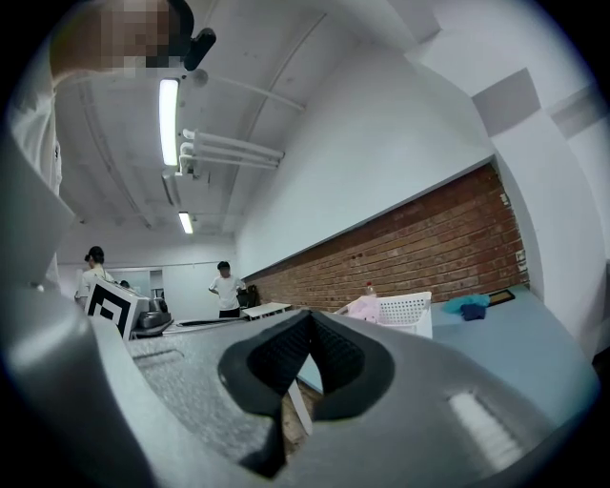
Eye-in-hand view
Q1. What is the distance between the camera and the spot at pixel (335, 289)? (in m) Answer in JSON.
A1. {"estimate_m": 1.4}

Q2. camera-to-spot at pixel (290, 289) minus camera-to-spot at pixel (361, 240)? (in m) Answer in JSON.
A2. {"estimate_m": 0.9}

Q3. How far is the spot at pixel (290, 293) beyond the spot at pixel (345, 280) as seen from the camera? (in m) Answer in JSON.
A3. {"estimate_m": 0.8}

